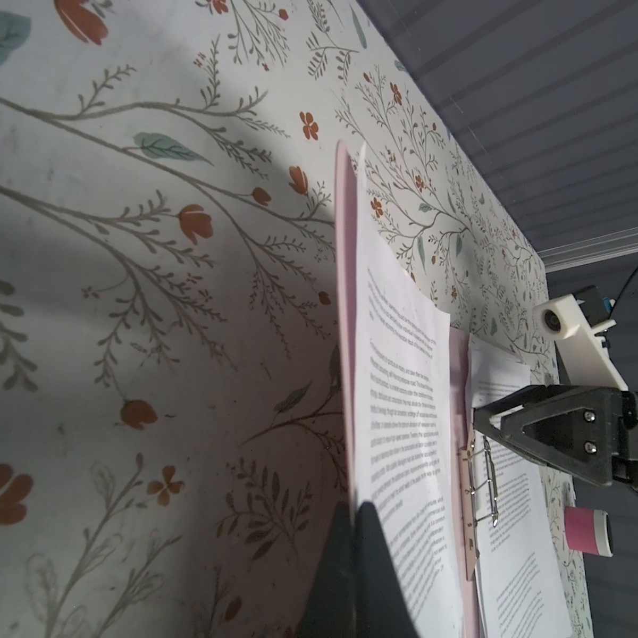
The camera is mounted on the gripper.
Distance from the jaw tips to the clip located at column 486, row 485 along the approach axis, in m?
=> 0.162
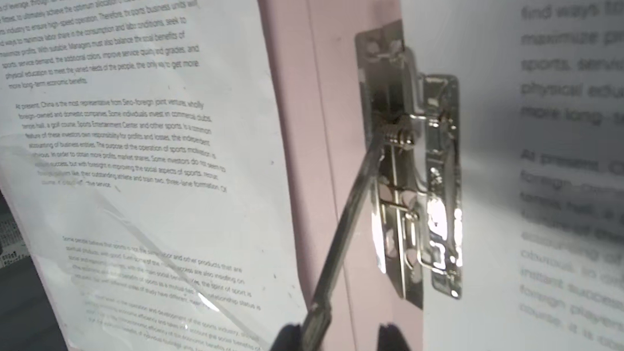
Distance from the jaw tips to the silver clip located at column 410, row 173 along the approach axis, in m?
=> 0.039
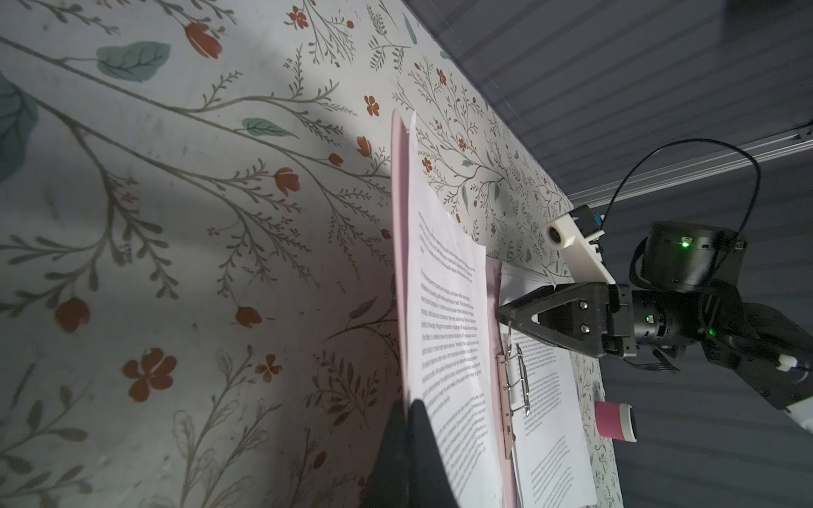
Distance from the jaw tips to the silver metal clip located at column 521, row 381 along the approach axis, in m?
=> 0.169
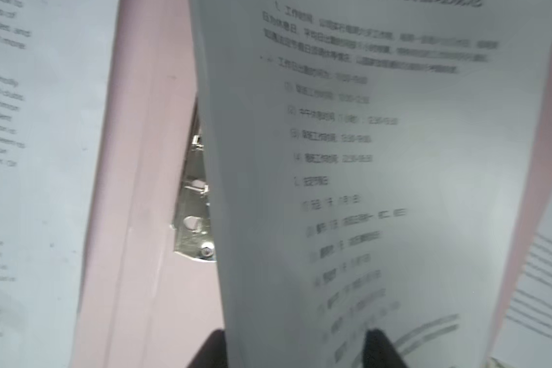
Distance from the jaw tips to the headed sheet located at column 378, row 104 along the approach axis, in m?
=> 0.110
